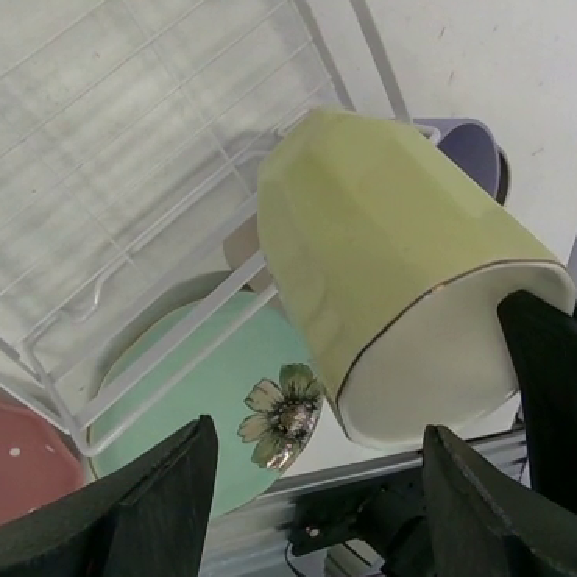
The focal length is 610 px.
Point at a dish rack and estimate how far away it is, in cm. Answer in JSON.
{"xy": [61, 142], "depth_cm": 35.0}
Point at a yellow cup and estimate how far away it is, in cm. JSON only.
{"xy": [395, 259], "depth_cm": 16.8}
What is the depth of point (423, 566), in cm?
55.5
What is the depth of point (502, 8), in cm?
50.9
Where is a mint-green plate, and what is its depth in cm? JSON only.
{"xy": [256, 387], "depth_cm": 50.2}
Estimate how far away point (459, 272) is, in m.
0.158
